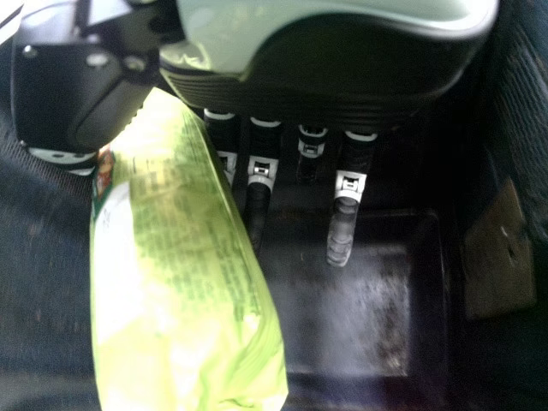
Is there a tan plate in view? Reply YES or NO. YES
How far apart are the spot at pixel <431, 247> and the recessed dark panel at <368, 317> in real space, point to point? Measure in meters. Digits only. 0.088
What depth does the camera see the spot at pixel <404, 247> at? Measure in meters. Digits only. 0.297
